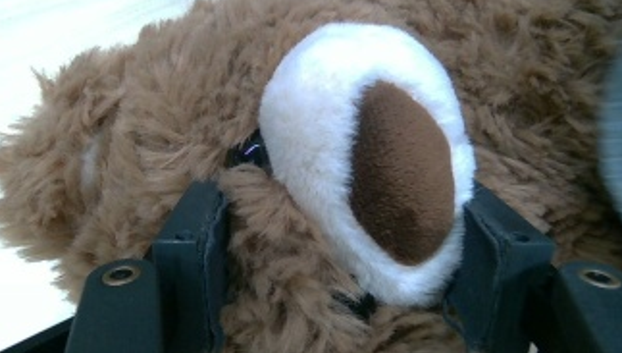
Does the spot at pixel (312, 68) sit beyond the 6.5 cm mark from the camera? Yep
Quick one: depth of the spot at pixel (274, 151)? Roughly is fine. Reply in plain English. It's 10 cm away.
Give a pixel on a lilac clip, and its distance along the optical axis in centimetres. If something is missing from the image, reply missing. missing
Work out how far the white muzzle seen at (322, 134) is from the camera's viewpoint. Roughly is fine. Reply in plain English. If something is missing from the image, reply missing. I'd estimate 9 cm.
